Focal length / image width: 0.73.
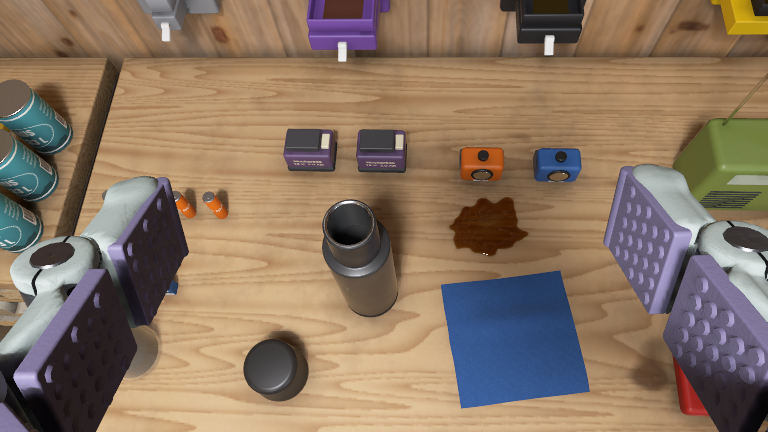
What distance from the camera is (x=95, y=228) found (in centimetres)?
11.6

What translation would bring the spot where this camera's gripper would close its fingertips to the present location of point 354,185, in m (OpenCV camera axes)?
(-0.048, -0.045, 0.724)

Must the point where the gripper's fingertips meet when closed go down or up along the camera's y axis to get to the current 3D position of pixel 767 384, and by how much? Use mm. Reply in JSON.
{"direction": "down", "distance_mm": 28}

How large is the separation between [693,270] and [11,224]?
913 mm

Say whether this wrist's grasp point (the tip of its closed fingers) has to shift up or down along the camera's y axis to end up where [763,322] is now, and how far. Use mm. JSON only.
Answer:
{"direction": "down", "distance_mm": 19}

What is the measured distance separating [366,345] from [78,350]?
0.690m

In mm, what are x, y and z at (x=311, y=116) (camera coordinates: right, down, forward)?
(-118, -162, 919)

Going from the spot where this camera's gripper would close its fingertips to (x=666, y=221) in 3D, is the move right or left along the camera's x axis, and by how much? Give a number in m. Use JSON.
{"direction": "right", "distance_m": 0.054}

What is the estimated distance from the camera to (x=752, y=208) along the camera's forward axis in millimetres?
789

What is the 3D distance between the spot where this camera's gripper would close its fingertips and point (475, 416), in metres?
0.649

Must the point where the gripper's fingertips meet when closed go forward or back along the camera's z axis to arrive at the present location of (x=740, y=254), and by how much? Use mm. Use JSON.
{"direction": "back", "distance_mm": 38}

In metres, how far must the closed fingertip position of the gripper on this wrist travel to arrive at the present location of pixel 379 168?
0.723

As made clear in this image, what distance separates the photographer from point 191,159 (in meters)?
0.902

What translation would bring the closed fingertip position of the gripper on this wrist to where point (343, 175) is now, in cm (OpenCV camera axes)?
(-6.5, -6.1, 73.2)

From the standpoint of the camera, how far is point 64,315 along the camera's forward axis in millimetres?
95

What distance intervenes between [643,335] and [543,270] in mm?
152

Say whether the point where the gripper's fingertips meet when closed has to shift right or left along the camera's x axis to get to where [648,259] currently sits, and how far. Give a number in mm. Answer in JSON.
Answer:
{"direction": "right", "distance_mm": 54}

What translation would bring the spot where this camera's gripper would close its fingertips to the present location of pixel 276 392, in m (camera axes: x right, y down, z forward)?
(-0.135, 0.219, 0.552)

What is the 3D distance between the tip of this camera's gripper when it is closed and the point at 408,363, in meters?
0.647

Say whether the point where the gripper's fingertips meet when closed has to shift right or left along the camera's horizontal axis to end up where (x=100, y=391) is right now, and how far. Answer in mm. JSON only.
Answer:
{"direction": "left", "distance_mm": 54}
